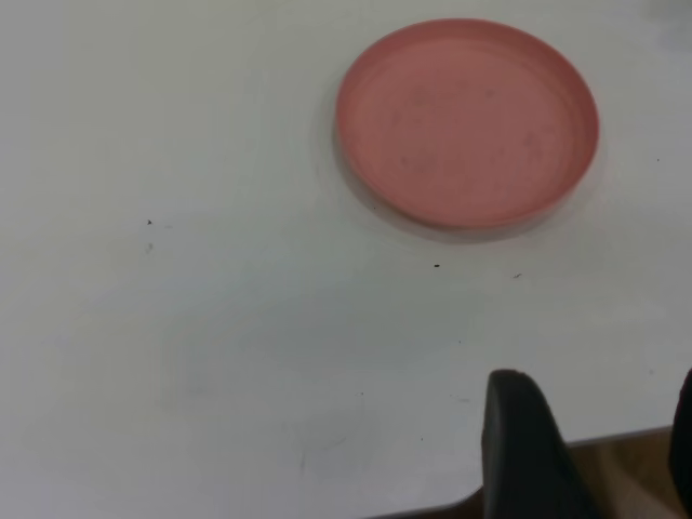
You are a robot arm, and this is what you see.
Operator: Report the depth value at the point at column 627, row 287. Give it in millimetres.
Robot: 467
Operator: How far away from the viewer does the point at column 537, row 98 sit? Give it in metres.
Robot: 0.534
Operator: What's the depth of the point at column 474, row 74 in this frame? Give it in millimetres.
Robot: 545
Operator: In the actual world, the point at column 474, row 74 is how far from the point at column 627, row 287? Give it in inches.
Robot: 8.3
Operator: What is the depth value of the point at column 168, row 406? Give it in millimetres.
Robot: 430
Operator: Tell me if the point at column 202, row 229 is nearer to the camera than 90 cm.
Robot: Yes
